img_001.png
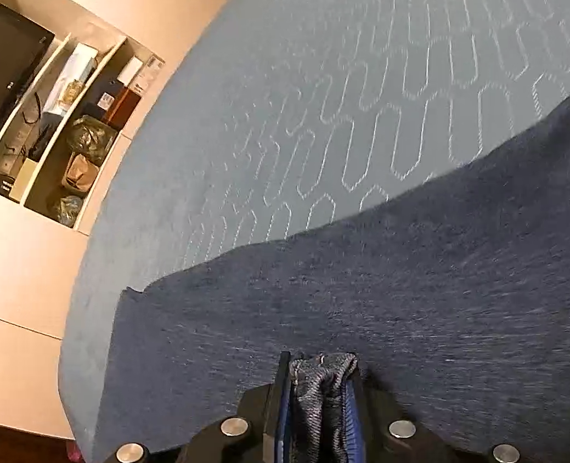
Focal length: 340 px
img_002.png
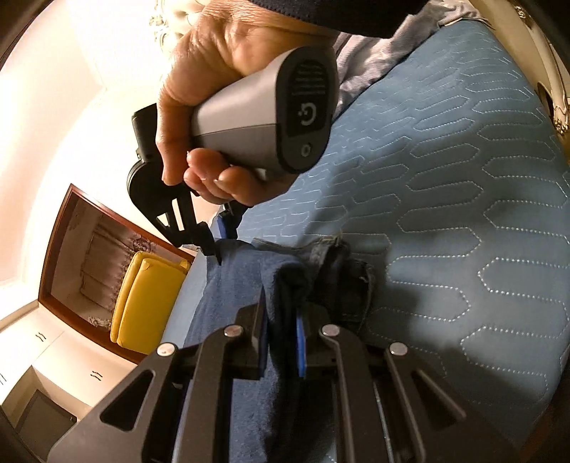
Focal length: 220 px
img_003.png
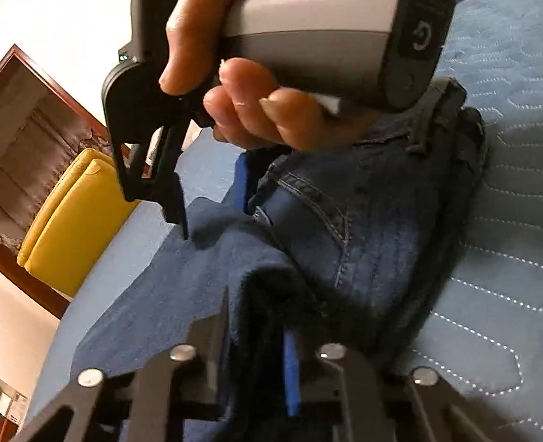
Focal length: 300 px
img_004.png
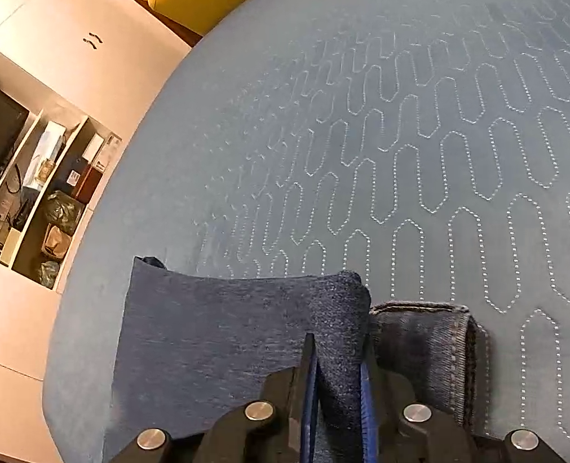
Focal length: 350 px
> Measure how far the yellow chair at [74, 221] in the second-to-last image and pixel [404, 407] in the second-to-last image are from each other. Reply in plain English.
They're about 186.5 cm apart.
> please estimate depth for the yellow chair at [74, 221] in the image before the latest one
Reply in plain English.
Roughly 150.9 cm.
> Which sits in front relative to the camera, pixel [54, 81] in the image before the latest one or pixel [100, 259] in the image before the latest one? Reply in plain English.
Pixel [100, 259] in the image before the latest one sits closer.
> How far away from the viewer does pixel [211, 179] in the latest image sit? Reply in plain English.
Estimated at 46.2 cm.
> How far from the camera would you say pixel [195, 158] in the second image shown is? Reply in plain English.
Around 9.6 cm.
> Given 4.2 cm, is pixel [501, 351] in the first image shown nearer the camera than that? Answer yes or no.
no
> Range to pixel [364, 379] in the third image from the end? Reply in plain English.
About 5.2 cm from the camera.
